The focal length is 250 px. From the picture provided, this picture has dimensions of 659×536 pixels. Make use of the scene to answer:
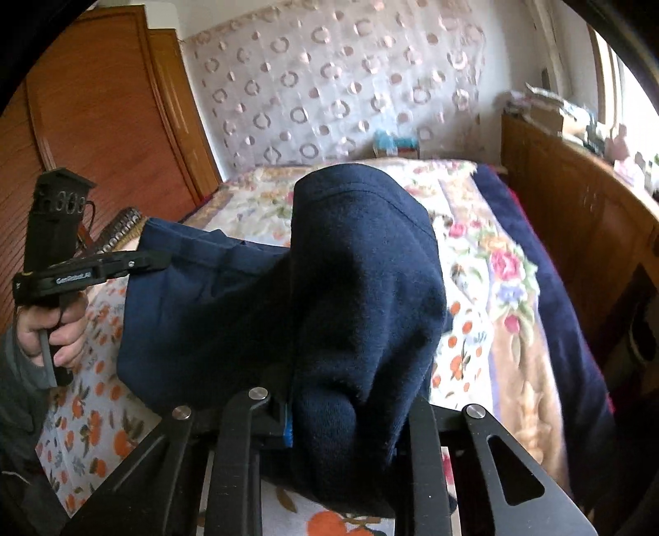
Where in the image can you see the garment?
(255, 313)

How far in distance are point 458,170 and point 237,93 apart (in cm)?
168.7

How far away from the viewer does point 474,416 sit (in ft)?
0.212

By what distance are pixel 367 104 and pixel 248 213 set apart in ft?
3.919

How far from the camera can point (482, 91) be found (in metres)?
1.139

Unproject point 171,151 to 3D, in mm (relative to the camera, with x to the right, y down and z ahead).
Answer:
(-778, -641, 975)

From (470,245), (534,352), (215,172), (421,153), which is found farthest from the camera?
(215,172)

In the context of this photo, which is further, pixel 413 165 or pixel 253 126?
pixel 253 126

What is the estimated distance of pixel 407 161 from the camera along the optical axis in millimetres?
1122

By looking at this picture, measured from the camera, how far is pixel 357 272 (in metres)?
0.082

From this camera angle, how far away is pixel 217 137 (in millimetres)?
1818

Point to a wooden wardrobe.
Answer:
[103, 123]

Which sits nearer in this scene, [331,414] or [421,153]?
[331,414]

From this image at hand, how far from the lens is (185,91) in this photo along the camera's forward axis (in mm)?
1411

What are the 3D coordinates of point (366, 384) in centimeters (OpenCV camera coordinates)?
(1.2, 3.2, 7.5)

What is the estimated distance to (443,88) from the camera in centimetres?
122.2

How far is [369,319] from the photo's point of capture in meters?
0.078

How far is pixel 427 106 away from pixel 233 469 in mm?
1918

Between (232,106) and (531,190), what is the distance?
2.167 m
